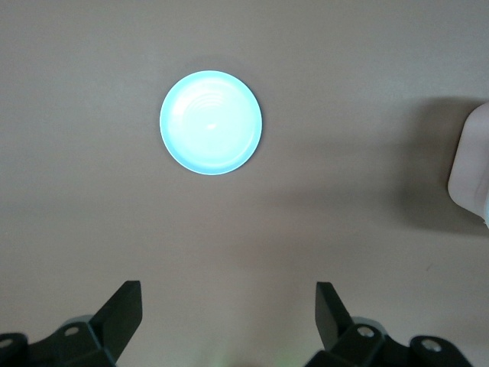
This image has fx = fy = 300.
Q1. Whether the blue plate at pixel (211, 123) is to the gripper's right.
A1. Nope.

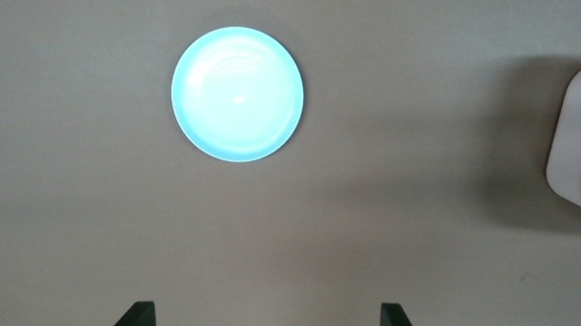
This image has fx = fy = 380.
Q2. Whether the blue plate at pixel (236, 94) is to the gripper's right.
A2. Nope.

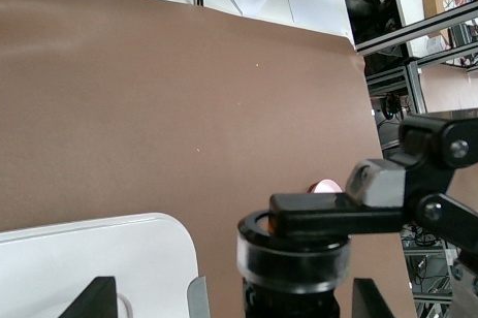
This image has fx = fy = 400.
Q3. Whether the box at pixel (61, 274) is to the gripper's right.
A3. Nope.

